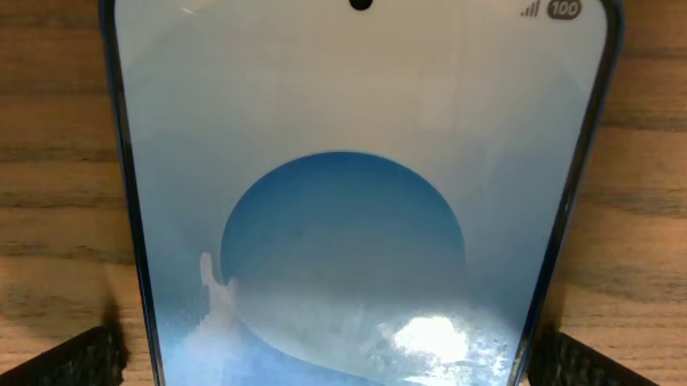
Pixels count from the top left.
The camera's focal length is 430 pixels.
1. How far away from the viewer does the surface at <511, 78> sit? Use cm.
Roughly 6.7 cm from the viewpoint.
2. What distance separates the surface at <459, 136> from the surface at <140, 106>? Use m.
That's roughly 0.051 m.
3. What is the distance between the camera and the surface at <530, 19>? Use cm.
The depth is 6.4 cm.
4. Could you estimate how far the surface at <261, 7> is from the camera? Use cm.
About 6.1 cm from the camera.
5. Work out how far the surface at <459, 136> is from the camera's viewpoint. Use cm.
Maybe 7.0 cm.
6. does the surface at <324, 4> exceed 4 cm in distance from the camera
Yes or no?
Yes.
